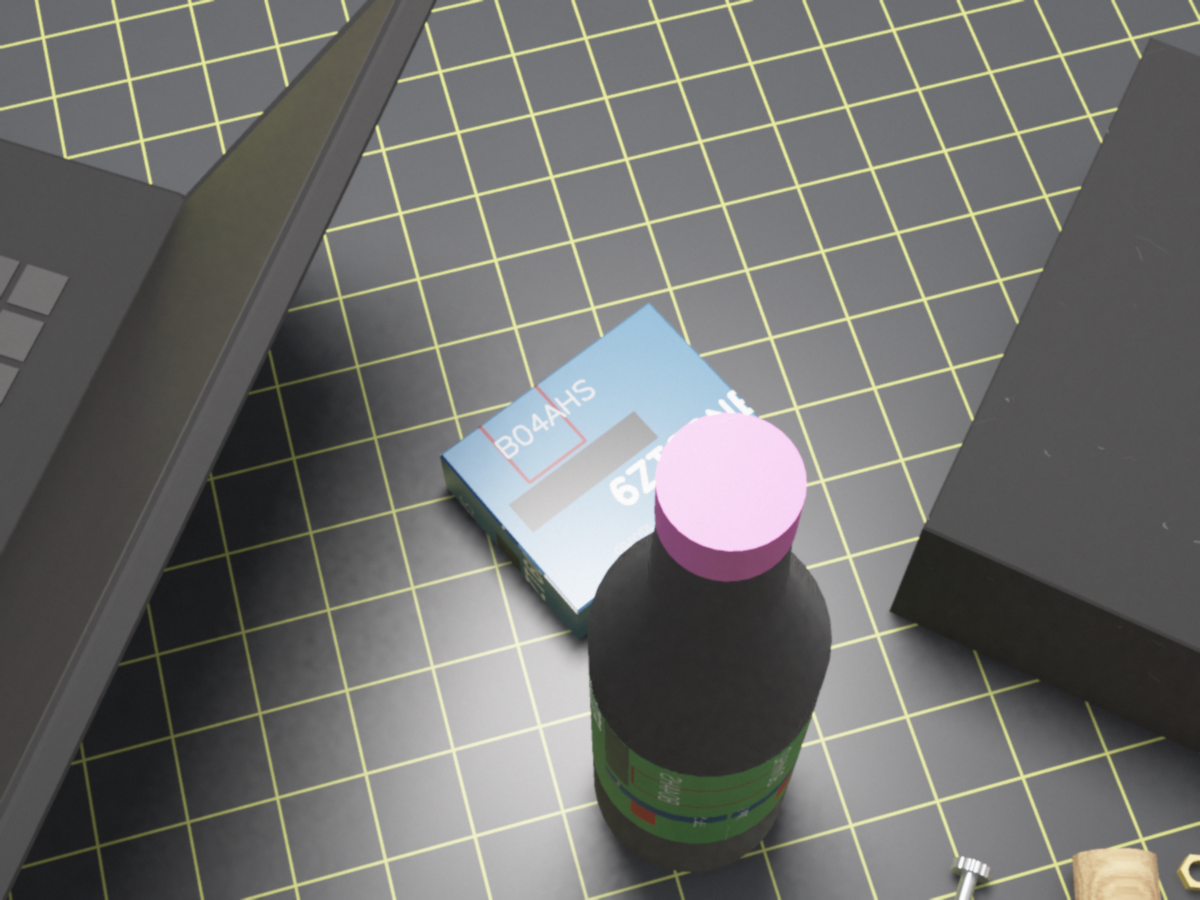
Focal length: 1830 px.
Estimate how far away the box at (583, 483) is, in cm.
59.9
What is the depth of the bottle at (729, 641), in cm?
44.4
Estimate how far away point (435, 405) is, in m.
0.628
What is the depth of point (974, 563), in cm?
53.4
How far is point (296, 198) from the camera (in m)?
0.441
